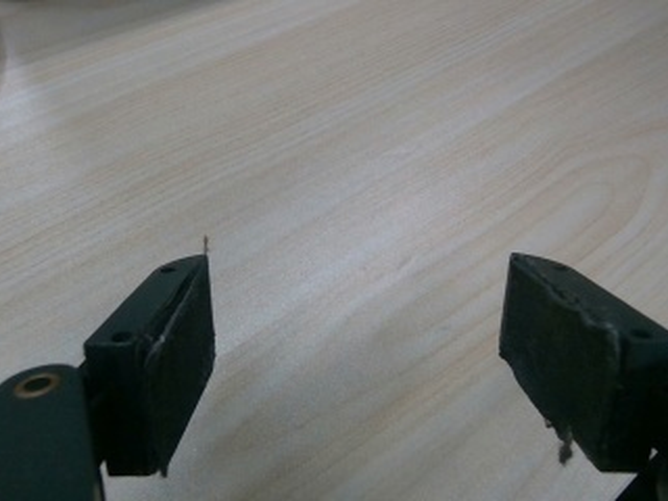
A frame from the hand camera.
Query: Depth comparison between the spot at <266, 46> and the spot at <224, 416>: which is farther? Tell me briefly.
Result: The spot at <266, 46>.
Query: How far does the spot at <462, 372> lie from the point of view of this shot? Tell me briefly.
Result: 5.0 inches or so.
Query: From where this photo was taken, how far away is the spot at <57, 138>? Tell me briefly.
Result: 5.9 inches from the camera.
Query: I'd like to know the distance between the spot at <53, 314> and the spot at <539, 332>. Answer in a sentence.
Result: I'd say 4.7 inches.
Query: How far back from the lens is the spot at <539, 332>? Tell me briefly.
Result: Close to 3.4 inches.
